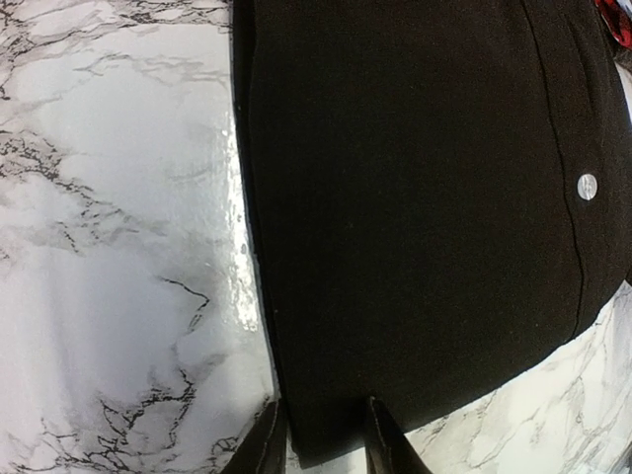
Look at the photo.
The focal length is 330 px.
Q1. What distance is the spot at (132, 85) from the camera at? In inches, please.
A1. 3.3 inches

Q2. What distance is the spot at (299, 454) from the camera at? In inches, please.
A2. 3.8 inches

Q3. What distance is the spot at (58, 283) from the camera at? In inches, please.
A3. 3.0 inches

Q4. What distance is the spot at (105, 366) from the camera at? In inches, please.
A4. 3.1 inches

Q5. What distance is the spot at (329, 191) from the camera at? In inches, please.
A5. 3.9 inches

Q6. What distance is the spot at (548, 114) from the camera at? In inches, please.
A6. 5.7 inches

